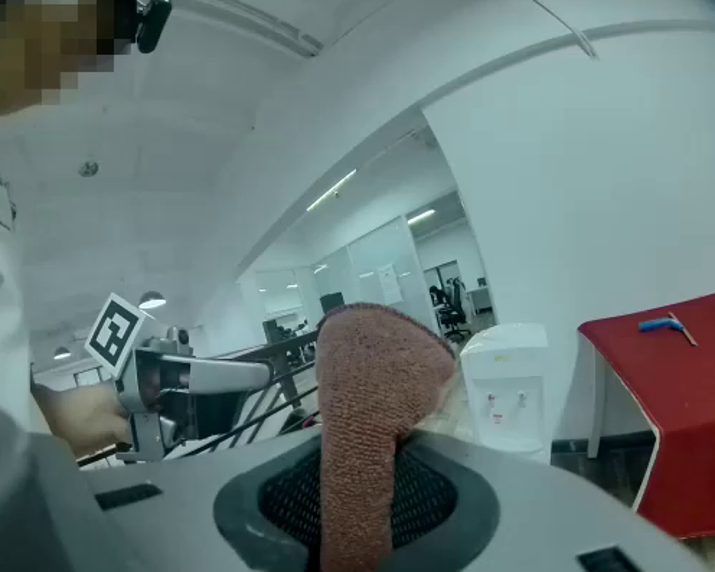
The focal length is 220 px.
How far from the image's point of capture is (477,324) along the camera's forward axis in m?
4.376

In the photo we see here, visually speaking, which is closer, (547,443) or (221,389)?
(221,389)

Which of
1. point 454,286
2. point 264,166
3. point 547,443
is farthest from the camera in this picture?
point 454,286

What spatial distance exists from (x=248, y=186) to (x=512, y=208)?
2580 millimetres

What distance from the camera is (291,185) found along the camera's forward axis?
1846 millimetres

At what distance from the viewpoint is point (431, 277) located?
657.2 centimetres

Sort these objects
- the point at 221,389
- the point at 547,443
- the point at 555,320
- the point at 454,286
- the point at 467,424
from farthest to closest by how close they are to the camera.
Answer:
1. the point at 454,286
2. the point at 467,424
3. the point at 555,320
4. the point at 547,443
5. the point at 221,389

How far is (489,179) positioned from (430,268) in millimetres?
5869

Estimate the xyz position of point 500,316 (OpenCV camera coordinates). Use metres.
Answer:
(0.727, 0.136, 0.977)

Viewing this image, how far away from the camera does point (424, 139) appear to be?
2.973 meters

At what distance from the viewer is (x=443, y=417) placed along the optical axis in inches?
61.59

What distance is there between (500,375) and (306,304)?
431.2 centimetres

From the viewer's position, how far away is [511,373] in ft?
1.913

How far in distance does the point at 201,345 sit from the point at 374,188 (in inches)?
212.71

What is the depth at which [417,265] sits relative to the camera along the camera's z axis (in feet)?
10.895

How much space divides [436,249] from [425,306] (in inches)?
144.80

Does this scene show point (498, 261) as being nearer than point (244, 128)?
Yes

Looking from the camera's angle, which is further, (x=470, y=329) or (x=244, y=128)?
(x=470, y=329)

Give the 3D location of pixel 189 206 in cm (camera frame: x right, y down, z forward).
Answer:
(-278.7, -141.0, 310.9)

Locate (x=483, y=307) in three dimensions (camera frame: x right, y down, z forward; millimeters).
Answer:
(3473, 522, 5483)

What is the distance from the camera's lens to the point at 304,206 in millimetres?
2003

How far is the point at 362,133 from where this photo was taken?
1337 mm

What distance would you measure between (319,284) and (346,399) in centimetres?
481.9
